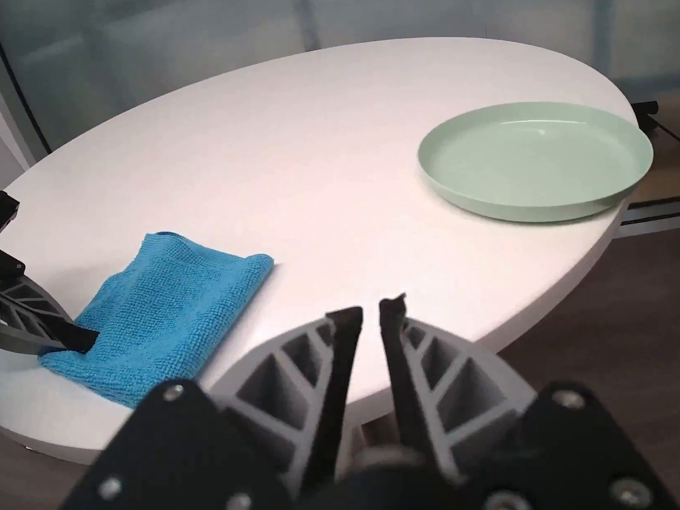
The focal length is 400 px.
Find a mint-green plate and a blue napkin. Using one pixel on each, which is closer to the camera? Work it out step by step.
Mint-green plate: at (533, 162), depth ≈ 33.4 cm
Blue napkin: at (162, 315), depth ≈ 25.3 cm
Comparison: 25.3 < 33.4
Answer: blue napkin
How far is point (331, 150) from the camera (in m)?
0.434
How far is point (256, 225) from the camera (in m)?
0.335
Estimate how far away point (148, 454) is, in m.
0.058
